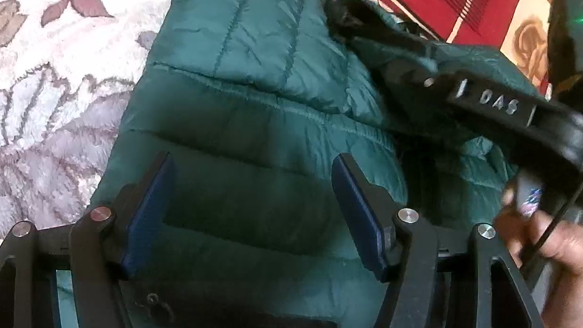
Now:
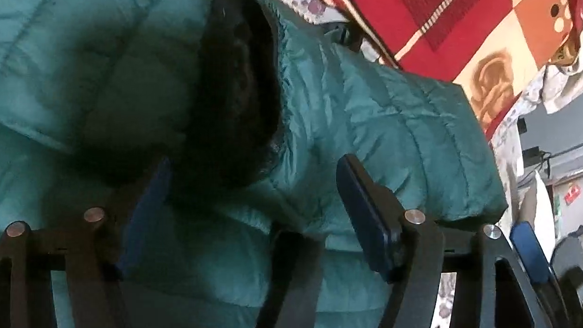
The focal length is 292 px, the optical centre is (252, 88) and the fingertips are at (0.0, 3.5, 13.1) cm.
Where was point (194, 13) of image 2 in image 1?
[327, 27]
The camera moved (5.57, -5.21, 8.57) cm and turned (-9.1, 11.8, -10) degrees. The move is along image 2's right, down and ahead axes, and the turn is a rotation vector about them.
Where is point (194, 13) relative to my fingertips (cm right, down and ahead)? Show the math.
In image 1: (327, 27)
Lens distortion: too large to triangulate
Depth ≈ 14.9 cm
Right of the camera ≈ -3.1 cm
Down from the camera ≈ -4.0 cm
Offset = (right, down, depth) - fingertips = (-3.1, -4.0, 14.9) - (0.0, 3.5, 13.1) = (-3.1, -7.5, 1.8) cm
Between the fingers? no
